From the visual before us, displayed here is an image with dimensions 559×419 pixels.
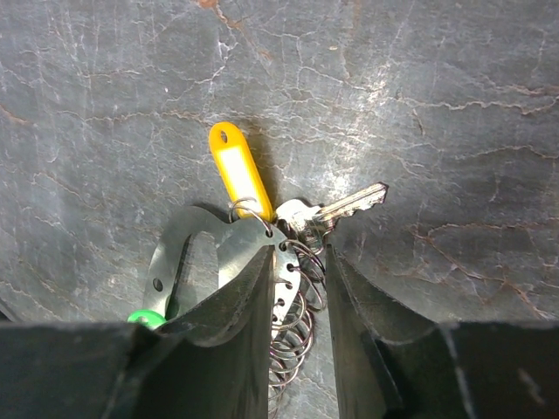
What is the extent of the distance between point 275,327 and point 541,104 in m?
0.135

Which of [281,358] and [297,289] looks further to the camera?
[281,358]

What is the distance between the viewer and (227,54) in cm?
15.9

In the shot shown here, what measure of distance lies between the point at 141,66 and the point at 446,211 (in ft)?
0.507

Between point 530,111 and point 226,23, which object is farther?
point 226,23

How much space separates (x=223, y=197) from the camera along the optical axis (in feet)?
0.591

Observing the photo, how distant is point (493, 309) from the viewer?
0.127m

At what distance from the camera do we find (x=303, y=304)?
0.165m

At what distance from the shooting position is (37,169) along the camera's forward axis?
0.855 feet

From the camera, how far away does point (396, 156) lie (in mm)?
132

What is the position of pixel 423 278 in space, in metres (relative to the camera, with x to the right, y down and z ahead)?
(0.054, 0.026, 0.138)

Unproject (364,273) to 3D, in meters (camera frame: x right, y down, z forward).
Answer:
(0.035, 0.026, 0.150)

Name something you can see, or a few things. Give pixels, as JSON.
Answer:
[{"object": "keyring", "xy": [241, 176]}]

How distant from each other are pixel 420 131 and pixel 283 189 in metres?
0.061

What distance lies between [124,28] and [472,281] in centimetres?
19.2

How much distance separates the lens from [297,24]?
0.139 meters

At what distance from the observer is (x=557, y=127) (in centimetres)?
10.5

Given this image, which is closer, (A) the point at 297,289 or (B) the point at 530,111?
(B) the point at 530,111
